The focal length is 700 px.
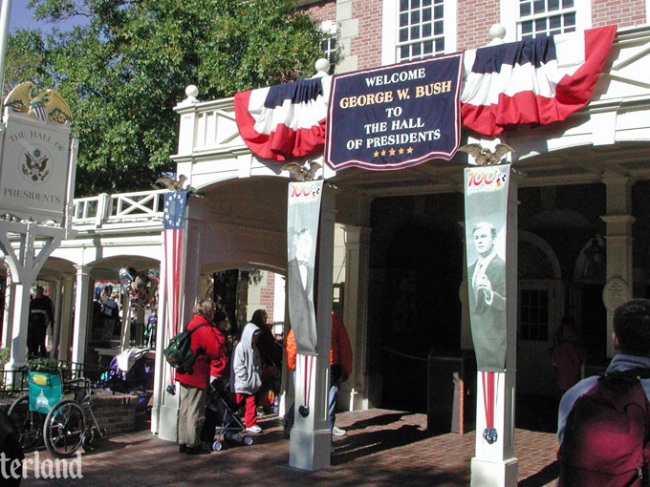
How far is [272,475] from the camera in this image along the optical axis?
25.9ft

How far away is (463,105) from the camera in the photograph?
7.49 m

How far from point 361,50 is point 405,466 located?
28.3 feet

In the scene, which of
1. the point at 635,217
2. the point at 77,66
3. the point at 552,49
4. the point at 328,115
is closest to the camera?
the point at 552,49

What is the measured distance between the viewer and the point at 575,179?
1065 centimetres

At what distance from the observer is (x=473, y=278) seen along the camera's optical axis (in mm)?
7212

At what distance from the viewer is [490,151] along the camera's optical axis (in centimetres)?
735

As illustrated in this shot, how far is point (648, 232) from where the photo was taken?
1031 centimetres

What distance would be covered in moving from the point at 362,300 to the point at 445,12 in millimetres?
5503

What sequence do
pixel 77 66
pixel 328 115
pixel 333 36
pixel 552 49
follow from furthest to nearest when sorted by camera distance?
pixel 77 66, pixel 333 36, pixel 328 115, pixel 552 49

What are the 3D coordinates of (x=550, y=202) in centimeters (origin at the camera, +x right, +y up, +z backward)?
(358, 65, -1121)

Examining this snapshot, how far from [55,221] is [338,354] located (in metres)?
5.94

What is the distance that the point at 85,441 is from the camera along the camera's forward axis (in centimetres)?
882

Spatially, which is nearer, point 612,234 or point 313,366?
point 313,366

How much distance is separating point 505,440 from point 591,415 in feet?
14.5

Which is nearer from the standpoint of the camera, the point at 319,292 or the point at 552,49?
the point at 552,49

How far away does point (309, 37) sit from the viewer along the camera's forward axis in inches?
602

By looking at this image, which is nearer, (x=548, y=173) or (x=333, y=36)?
(x=548, y=173)

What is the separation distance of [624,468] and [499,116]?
500cm

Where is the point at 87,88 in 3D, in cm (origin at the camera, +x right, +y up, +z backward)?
(-635, 415, -1870)

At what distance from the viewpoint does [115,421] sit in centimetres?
984

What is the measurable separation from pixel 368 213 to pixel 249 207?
250cm

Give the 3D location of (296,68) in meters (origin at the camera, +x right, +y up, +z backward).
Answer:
(-0.64, 3.97, -15.89)
